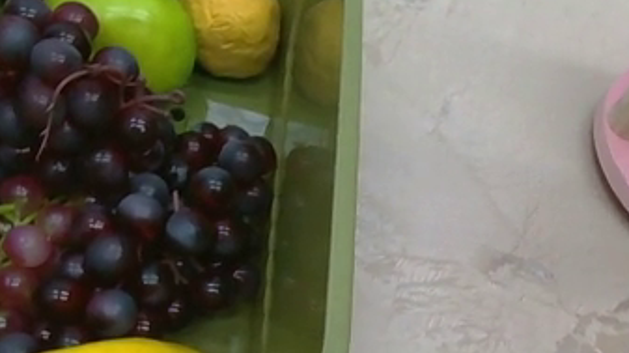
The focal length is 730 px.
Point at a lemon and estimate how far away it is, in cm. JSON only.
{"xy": [234, 10], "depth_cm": 39.0}
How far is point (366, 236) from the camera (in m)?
0.447
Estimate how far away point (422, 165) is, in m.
0.485
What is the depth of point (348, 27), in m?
0.284
